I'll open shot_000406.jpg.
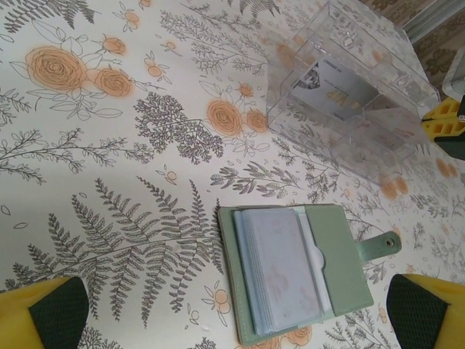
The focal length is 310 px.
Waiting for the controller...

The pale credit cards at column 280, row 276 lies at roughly 0.251 metres from the camera.
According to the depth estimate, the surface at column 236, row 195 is 0.275 metres from the camera.
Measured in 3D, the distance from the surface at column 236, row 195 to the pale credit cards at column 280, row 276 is 0.078 metres.
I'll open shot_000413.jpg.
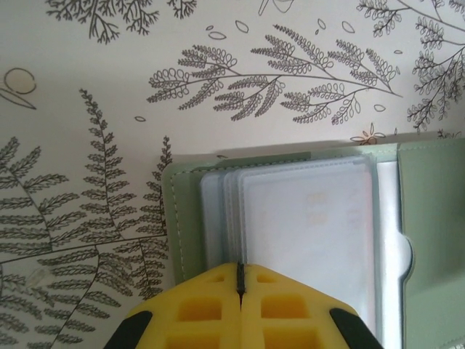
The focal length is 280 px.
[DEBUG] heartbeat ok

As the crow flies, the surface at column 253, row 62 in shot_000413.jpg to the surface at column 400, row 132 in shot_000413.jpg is 0.078 metres.
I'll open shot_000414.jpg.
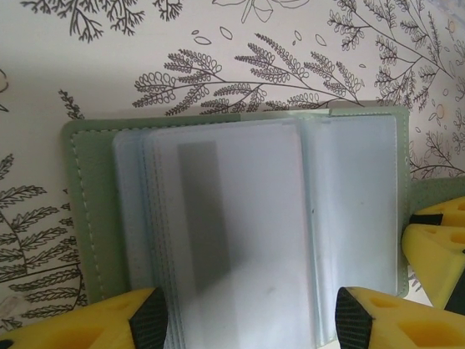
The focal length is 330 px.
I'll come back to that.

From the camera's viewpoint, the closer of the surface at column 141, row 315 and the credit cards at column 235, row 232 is the surface at column 141, row 315.
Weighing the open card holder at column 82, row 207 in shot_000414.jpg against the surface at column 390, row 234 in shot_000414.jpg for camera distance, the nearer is the open card holder at column 82, row 207 in shot_000414.jpg.
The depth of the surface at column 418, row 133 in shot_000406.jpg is 0.387 metres.
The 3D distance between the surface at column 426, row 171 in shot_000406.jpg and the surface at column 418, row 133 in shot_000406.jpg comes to 0.163 metres.
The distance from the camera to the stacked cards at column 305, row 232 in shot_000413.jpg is 0.104 metres.
